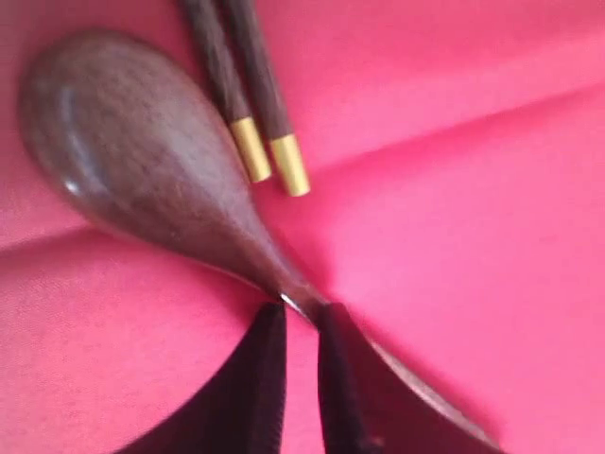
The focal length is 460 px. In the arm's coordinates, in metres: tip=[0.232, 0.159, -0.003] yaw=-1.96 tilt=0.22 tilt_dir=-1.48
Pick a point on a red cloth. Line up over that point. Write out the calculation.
Red cloth: at (448, 117)
Where the gripper would land: (302, 329)
Offset right in the image ~ 0.042 m
Offset up in the image ~ 0.056 m
Image right, in the arm's axes = (cos(yaw), sin(yaw)) = (cos(-1.96), sin(-1.96)) = (-0.379, -0.925)
Image up, in the arm's axes = (-sin(yaw), cos(yaw)) = (0.925, -0.379)
Move = offset right * image right + offset up * image up = 0.042 * (-0.379, -0.925) + 0.056 * (0.925, -0.379) = (0.036, -0.060) m
New position = tip + move = (0.232, 0.159) + (0.036, -0.060) = (0.268, 0.099) m
Distance to move = sqrt(0.036**2 + (-0.060)**2) = 0.070 m
Already lined up (within 0.02 m)? 0.070 >= 0.02, so no
